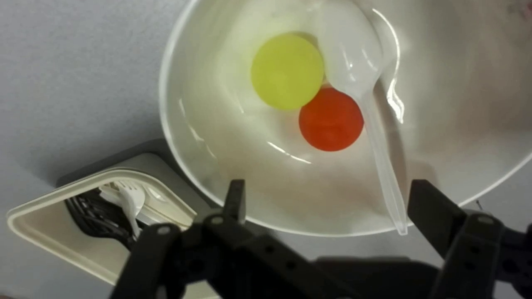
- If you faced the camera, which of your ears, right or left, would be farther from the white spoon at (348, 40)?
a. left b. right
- b
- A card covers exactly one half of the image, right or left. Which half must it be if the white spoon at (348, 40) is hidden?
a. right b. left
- a
